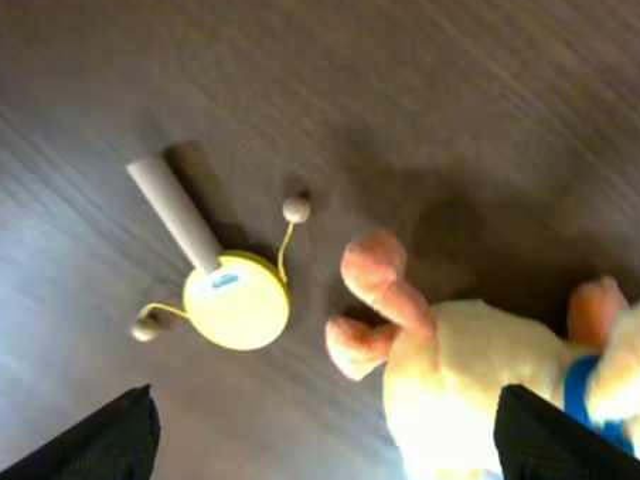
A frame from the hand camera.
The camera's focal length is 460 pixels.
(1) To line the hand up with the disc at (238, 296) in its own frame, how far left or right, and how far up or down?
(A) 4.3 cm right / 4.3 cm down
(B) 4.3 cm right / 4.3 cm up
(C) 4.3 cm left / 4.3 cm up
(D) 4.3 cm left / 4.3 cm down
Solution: D
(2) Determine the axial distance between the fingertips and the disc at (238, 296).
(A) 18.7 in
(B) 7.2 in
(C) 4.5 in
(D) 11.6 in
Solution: C
